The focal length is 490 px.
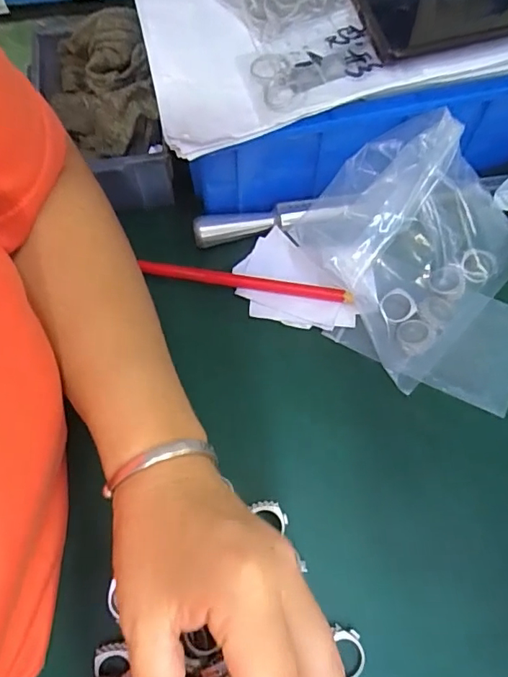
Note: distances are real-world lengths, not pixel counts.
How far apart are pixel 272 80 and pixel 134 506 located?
9.70 inches

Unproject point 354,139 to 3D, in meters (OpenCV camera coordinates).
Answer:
(0.065, -0.128, 0.334)

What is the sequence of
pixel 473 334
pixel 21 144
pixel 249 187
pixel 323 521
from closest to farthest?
pixel 21 144 < pixel 323 521 < pixel 473 334 < pixel 249 187

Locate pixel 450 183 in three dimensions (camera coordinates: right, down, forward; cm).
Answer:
(11.7, -9.2, 30.8)

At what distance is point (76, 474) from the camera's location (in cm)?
26.9

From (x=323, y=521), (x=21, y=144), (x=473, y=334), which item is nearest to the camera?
(x=21, y=144)

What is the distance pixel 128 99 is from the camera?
342 millimetres

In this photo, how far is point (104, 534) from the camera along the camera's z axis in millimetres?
270

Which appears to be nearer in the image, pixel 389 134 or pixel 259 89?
pixel 259 89

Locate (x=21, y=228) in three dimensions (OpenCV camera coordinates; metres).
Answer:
(-0.112, -0.052, 0.239)

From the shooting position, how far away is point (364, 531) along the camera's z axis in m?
0.286

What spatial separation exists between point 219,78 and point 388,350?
19.8cm

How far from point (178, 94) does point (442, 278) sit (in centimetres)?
20.6

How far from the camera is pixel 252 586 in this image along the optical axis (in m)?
0.164

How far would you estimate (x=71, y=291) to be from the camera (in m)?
0.237

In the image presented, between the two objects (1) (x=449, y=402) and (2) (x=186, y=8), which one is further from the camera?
(2) (x=186, y=8)

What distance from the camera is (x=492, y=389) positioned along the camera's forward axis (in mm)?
315

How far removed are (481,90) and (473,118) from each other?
22 millimetres

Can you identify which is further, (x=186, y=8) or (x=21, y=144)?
(x=186, y=8)

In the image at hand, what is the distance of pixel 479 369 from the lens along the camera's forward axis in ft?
1.052

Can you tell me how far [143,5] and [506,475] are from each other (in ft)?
1.286

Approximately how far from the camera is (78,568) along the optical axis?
26.8 centimetres

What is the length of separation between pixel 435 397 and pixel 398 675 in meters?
0.160
